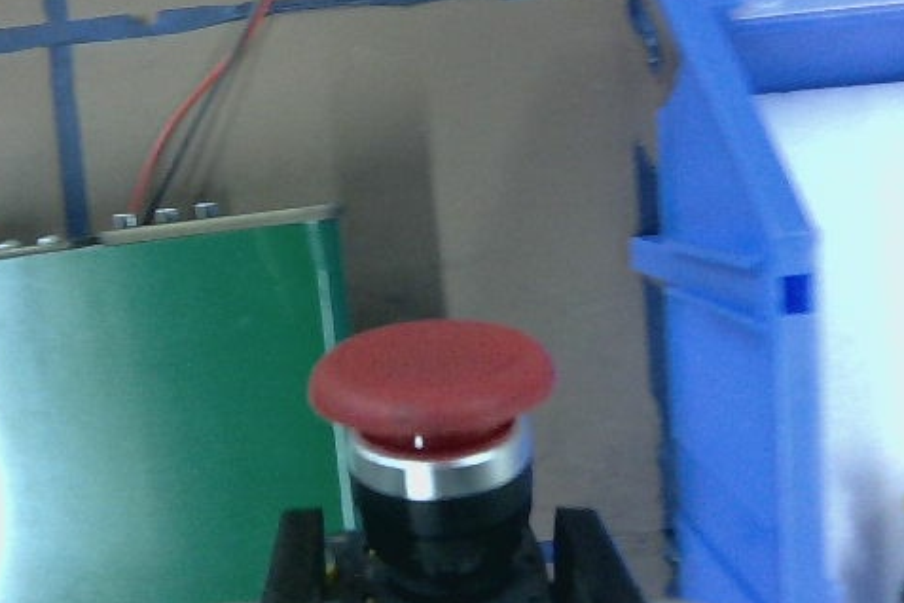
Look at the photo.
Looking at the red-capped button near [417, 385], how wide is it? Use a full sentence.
The estimated width of the red-capped button near [417, 385] is 39 mm.
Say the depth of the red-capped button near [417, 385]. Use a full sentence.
From where the picture was taken, the red-capped button near [417, 385] is about 138 mm away.
